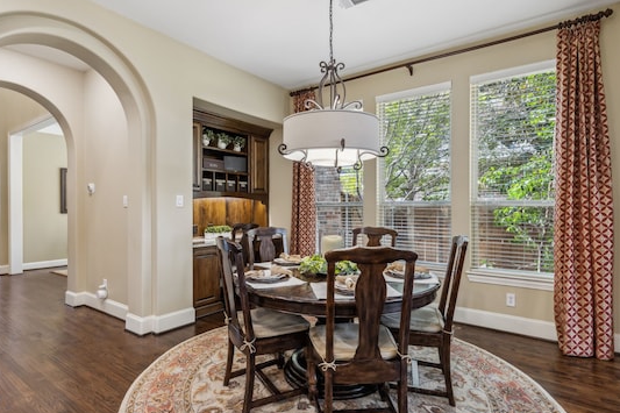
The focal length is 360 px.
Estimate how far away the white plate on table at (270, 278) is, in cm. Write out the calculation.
Endpoints: (246, 280), (289, 278)
Real size ~ 27.7 cm
Apparent size = sqrt((289 - 246)**2 + (280 - 278)**2) = 43 px
Distance = focal length * real size / apparent size = 360 * 27.7 / 43 = 231.9 cm
